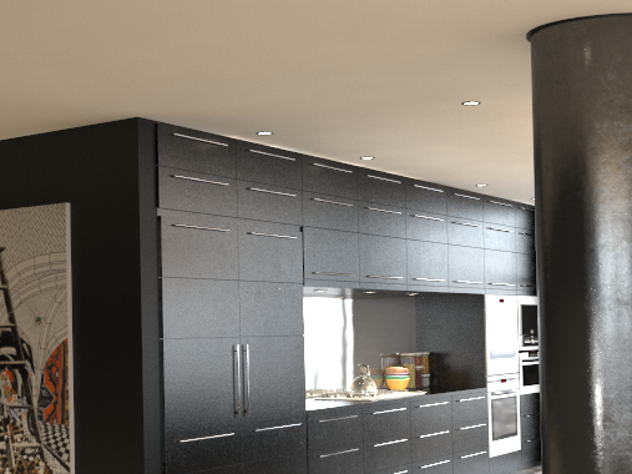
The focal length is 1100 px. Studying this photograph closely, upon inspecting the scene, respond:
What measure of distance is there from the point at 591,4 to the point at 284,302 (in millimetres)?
3378

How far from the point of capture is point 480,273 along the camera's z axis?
9.58m

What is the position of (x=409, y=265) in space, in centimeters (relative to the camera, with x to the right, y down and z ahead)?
(72, 22, 849)

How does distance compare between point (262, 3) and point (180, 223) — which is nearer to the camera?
point (262, 3)

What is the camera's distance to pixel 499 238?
9.97 metres

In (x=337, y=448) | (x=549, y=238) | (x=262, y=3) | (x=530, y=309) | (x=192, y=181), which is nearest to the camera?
(x=262, y=3)

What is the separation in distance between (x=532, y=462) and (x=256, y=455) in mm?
4503

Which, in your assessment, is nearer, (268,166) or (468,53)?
(468,53)

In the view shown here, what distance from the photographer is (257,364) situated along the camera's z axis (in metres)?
6.74

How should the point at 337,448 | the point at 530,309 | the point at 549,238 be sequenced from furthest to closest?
the point at 530,309 > the point at 337,448 > the point at 549,238

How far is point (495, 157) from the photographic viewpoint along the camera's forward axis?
7.76 meters

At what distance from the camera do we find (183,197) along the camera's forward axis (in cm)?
626

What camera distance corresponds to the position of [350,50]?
4742 millimetres

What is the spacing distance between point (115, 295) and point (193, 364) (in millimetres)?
610

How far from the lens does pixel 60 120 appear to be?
608 centimetres

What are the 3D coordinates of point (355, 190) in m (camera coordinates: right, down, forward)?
(0.28, -0.33, 7.88)

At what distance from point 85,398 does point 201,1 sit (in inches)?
113

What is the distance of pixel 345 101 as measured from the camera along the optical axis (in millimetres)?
5772

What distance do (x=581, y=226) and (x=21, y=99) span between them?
9.39ft

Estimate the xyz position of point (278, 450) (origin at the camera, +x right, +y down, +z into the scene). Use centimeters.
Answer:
(-24, 135, 687)

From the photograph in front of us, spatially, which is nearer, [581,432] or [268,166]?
[581,432]

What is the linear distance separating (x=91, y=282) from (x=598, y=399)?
306 centimetres

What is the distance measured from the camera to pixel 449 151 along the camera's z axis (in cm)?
745
